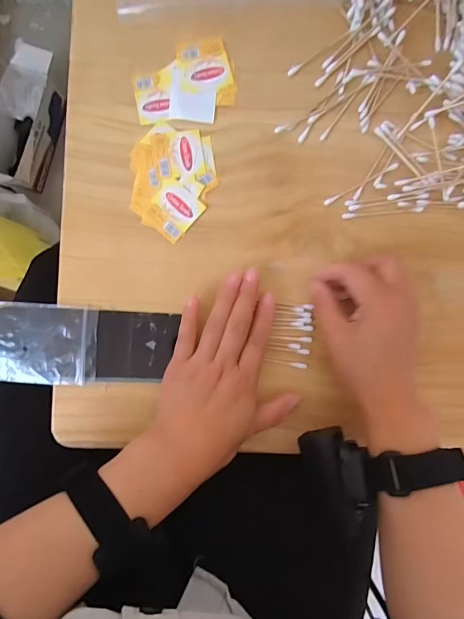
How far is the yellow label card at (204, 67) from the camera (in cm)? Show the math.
Opposite edges: (176, 60), (228, 60)
Actual size ≈ 4.6 cm
Size in pixels = 228 - 176 = 52 px
Focal length ≈ 380 px
Distance from the camera = focal length * actual size / size in pixels = 380 * 4.6 / 52 = 33.6 cm
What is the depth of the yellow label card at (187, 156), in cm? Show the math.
Opposite edges: (187, 130), (187, 176)
Actual size ≈ 3.9 cm
Size in pixels = 176 - 130 = 46 px
Distance from the camera = focal length * actual size / size in pixels = 380 * 3.9 / 46 = 32.2 cm
